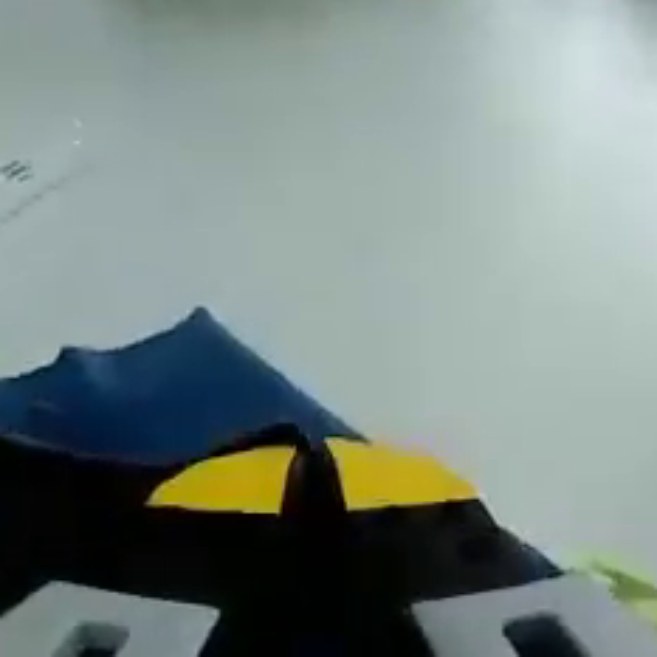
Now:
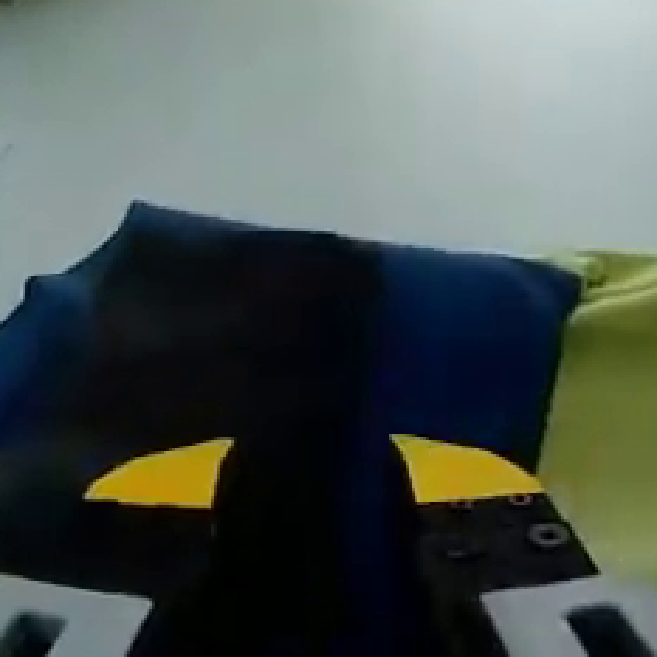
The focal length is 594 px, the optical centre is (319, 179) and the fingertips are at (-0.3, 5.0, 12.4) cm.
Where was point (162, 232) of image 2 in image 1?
[209, 352]
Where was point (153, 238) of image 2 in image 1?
[199, 354]
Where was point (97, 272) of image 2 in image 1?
[129, 365]
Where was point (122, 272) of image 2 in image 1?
[153, 377]
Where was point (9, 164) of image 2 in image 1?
[86, 180]
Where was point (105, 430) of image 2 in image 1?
[94, 527]
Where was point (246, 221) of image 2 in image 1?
[292, 371]
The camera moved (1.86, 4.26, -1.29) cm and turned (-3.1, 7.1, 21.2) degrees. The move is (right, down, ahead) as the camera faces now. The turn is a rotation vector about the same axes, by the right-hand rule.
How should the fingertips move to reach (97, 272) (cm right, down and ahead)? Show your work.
Same point in image 1: (129, 365)
Lens distortion: too large to triangulate
Depth ≈ 18.6 cm
Right of the camera ≈ -7.4 cm
Down from the camera ≈ 3.1 cm
From the fingertips = (right, down, depth) - fingertips = (-7.4, 3.1, 18.6) - (-0.3, 5.0, 12.4) = (-7.1, -1.9, 6.2) cm
Would the fingertips close on that exact spot? no
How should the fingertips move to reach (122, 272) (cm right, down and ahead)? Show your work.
Same point in image 1: (153, 377)
Lens distortion: too large to triangulate
Depth ≈ 18.2 cm
Right of the camera ≈ -6.3 cm
Down from the camera ≈ 3.0 cm
From the fingertips = (right, down, depth) - fingertips = (-6.3, 3.0, 18.2) - (-0.3, 5.0, 12.4) = (-6.0, -2.0, 5.8) cm
Would the fingertips close on that exact spot? no
